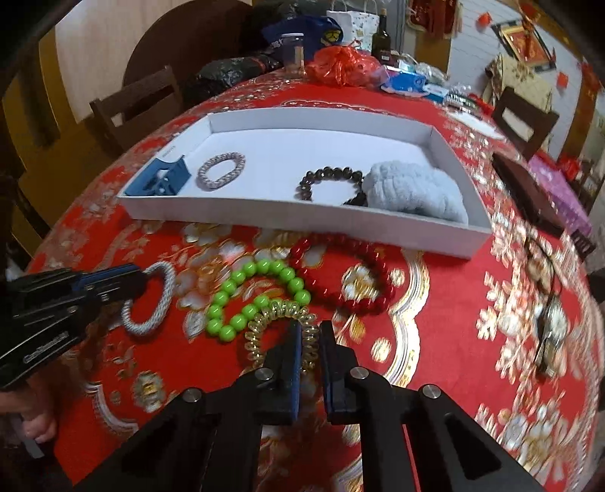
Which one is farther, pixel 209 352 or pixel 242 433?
pixel 209 352

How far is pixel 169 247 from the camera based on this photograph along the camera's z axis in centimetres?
17.4

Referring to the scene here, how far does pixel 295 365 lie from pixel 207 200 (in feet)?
0.439

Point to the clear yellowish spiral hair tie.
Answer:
[280,314]

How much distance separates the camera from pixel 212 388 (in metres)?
0.113

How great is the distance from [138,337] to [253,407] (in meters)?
0.120

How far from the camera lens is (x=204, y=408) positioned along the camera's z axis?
6.1 centimetres

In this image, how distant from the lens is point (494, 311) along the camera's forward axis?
0.129m

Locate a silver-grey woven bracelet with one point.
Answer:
[221, 170]

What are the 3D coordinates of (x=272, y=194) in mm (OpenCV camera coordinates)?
(-29, -67, 201)

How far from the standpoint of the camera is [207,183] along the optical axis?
20.8 cm

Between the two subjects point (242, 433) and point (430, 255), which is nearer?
point (242, 433)

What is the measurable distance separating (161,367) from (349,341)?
4.65 inches

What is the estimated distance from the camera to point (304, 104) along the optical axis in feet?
1.244

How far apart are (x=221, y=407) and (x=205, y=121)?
37.3cm

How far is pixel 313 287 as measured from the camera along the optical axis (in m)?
0.142

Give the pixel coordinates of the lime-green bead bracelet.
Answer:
[257, 291]

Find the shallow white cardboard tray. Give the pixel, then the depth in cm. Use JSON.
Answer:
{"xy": [303, 223], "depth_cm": 16.4}

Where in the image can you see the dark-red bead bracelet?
(340,273)

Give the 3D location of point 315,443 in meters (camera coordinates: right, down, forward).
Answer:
(0.006, 0.090, 0.096)

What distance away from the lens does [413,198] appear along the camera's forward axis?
13.1 cm

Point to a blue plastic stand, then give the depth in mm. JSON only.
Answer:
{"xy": [159, 182], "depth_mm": 182}

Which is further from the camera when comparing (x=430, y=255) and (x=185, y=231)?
(x=185, y=231)
